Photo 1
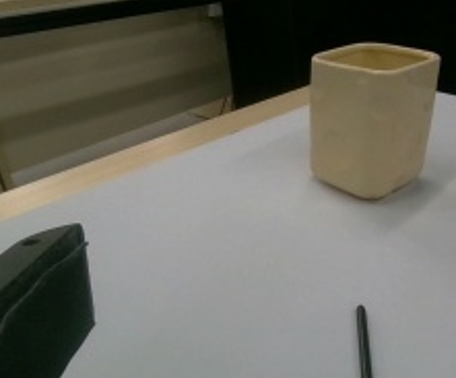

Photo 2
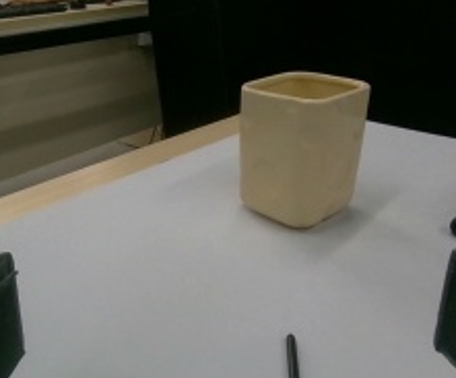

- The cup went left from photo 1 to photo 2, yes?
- Yes
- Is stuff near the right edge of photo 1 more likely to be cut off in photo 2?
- No
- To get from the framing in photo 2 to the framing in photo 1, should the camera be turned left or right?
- Left
